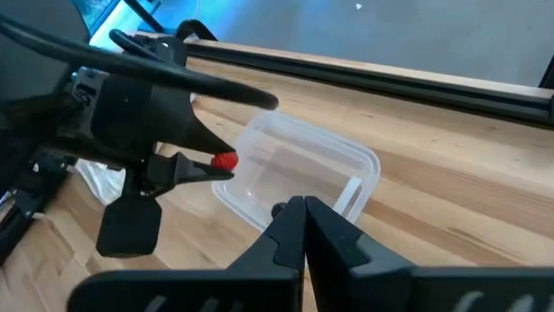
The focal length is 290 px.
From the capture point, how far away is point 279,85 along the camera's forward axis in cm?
45.8

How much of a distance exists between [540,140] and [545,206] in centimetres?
6.3

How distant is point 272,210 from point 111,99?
0.220 m

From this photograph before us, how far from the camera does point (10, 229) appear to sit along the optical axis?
1.912 feet

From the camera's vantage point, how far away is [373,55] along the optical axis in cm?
153.9

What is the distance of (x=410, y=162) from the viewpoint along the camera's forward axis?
0.312 meters

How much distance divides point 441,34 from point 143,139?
5.211 feet

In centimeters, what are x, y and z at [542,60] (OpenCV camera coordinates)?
(103.8, -37.4, 113.5)

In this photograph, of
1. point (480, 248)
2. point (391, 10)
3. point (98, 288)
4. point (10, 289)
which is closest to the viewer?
point (98, 288)

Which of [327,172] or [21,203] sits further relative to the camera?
[21,203]

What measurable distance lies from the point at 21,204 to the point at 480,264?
766 millimetres

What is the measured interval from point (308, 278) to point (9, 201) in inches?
28.06

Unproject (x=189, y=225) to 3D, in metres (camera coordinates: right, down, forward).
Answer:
(-0.123, 0.098, 0.412)

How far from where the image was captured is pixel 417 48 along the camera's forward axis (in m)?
1.432

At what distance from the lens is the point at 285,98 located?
44.0cm

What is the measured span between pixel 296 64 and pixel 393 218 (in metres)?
0.267

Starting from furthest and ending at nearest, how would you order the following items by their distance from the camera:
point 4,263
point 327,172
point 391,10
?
point 391,10, point 4,263, point 327,172

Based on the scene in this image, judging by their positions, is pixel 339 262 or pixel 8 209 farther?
pixel 8 209

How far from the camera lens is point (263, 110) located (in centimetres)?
45.0

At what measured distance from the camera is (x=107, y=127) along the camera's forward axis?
0.646ft

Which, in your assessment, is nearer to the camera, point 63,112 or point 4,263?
point 63,112

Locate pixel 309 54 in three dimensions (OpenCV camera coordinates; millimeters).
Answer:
(50, -157, 456)

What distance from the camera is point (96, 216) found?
0.518 meters
